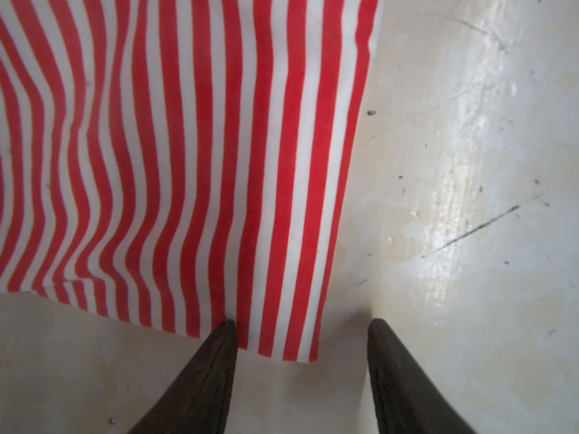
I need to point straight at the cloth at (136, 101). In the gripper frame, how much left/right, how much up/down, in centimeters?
5.4 cm to the left, 7.1 cm up

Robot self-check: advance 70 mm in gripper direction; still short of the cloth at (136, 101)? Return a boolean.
false

